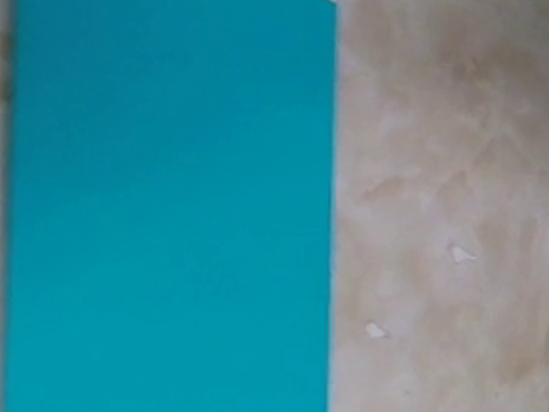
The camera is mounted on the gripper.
Looking at this photo, what's the depth of pixel 508,291 in centimeters? Format: JSON
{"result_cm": 30.9}
Report the depth value at the sheet at 172,299. Answer in centimeters. Format: JSON
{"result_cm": 20.3}
Are the camera and pixel 227,196 separated by more than 50cm? Format: JSON
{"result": false}
